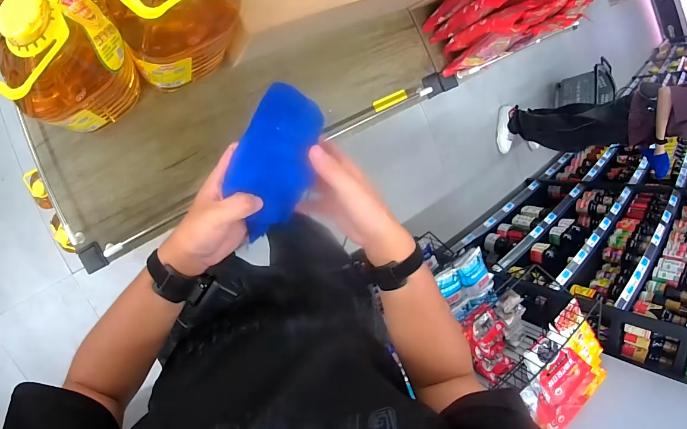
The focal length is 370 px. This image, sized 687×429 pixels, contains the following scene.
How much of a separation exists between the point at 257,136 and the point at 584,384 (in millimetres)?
1136

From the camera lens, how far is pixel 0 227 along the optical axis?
1020 millimetres

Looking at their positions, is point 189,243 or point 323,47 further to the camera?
point 323,47

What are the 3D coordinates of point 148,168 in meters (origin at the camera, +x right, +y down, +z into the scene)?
(-0.316, -0.071, 0.531)

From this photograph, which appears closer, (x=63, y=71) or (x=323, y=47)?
(x=63, y=71)

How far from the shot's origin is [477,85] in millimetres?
1899

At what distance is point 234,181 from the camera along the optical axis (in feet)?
1.104

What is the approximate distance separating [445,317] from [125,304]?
358 millimetres

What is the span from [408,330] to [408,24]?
630mm

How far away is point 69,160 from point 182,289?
13.57 inches

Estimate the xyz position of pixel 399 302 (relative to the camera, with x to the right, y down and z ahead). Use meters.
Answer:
(0.064, 0.100, 0.401)

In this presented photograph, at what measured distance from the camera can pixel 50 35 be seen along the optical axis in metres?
0.212

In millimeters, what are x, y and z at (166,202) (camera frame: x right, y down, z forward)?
(-288, -16, 546)

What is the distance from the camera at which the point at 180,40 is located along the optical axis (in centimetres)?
33.5

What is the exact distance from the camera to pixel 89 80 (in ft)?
0.930

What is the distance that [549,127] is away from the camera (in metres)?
1.625

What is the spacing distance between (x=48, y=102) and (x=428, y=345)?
508mm

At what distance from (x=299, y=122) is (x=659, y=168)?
1.734m

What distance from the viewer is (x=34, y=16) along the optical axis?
0.582 ft

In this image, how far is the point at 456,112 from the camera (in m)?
1.890
